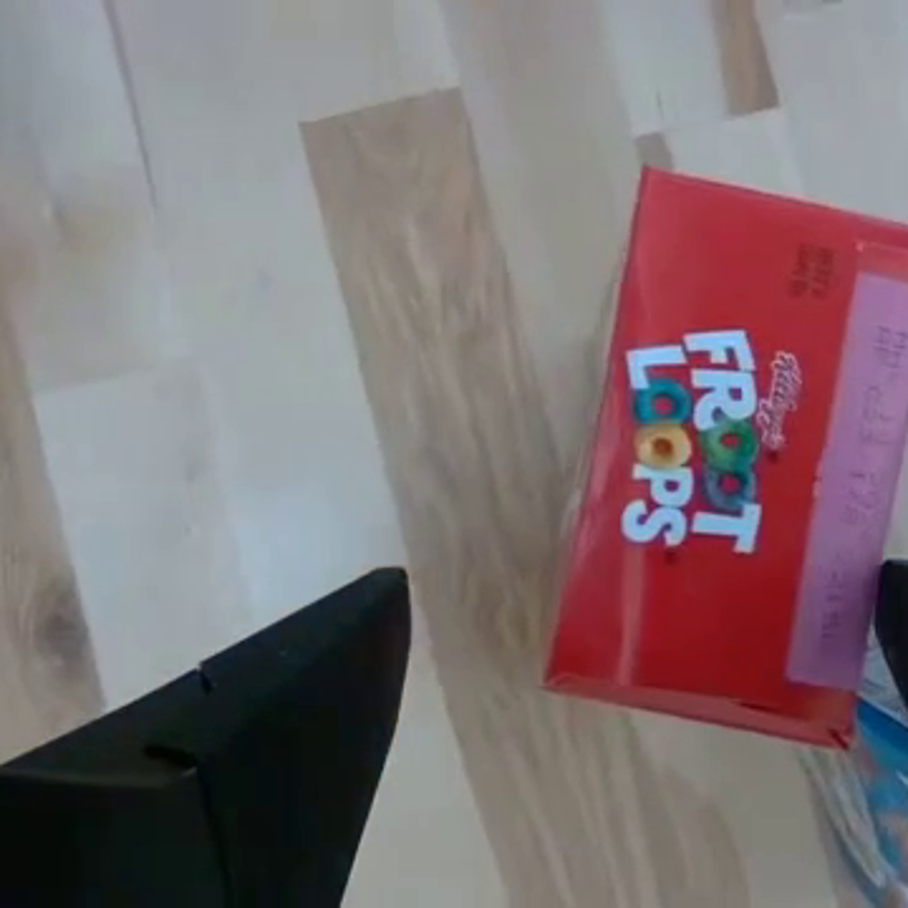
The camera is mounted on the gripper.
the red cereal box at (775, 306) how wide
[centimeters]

About 4.1 cm

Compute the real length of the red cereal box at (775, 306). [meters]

About 0.071 m

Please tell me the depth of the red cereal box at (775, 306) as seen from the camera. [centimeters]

About 11.1 cm

